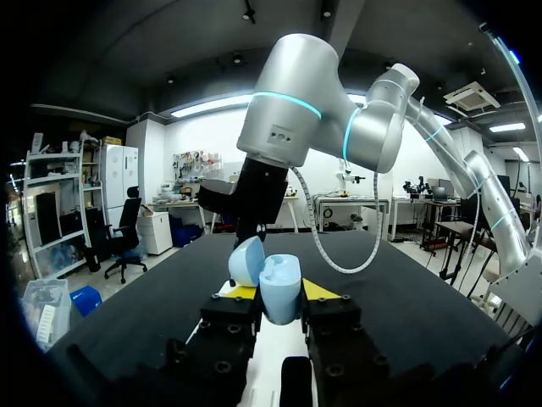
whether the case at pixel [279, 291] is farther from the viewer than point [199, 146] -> No
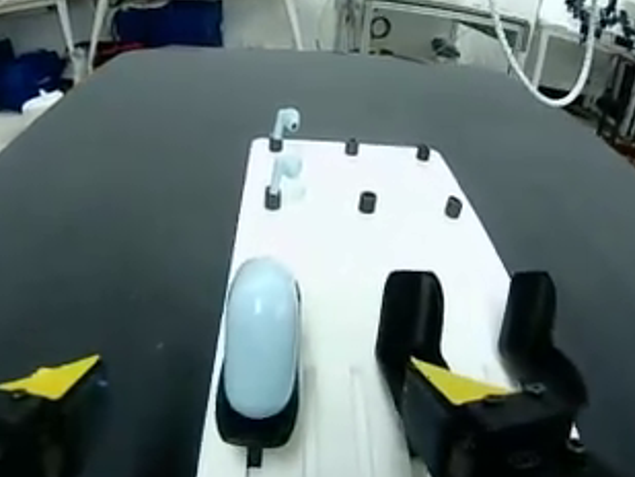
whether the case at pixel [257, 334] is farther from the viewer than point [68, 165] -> No
